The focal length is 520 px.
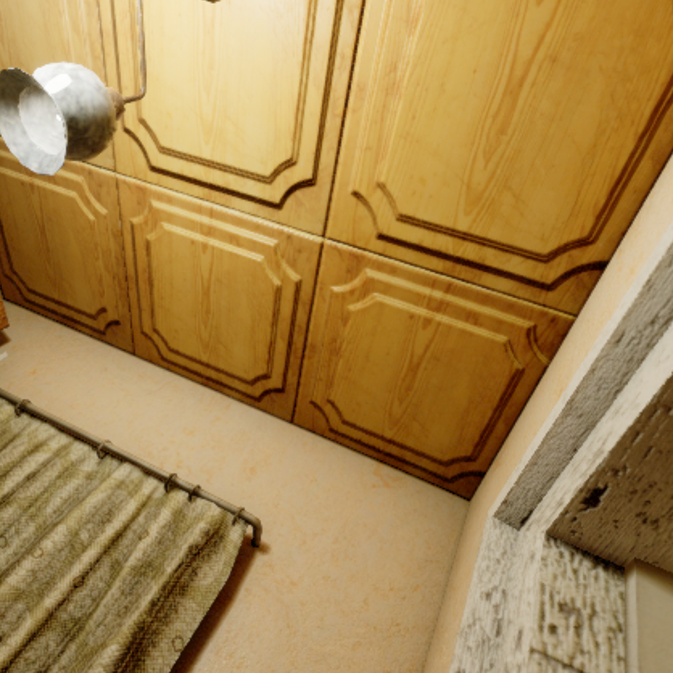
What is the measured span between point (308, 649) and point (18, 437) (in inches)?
49.7

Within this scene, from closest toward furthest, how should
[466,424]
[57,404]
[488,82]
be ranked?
[488,82], [466,424], [57,404]

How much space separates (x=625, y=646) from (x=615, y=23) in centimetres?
120

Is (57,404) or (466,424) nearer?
(466,424)

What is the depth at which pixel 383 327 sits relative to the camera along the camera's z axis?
178 cm

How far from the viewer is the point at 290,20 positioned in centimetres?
145

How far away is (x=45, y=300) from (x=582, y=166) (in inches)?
88.5

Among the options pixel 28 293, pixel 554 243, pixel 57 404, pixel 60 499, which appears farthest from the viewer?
pixel 28 293

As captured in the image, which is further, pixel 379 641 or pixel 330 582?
pixel 330 582

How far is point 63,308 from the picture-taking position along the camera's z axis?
2373 mm

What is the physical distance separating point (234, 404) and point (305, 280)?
27.9 inches

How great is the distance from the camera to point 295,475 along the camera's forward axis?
1936mm

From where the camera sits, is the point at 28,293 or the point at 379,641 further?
the point at 28,293

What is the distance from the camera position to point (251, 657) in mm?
1356

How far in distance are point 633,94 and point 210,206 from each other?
120 cm

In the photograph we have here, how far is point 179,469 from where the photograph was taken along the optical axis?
6.08ft

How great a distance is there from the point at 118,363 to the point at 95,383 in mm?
170

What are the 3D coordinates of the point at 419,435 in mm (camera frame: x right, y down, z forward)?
(300, 379, 1940)

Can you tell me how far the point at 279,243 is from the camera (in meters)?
1.77

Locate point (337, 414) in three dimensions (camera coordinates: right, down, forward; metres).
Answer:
(0.00, 0.32, 2.04)

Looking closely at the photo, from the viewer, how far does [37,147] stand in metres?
1.16

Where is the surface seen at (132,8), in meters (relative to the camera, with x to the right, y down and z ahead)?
(-0.61, -0.95, 1.58)

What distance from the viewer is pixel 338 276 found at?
1.75m
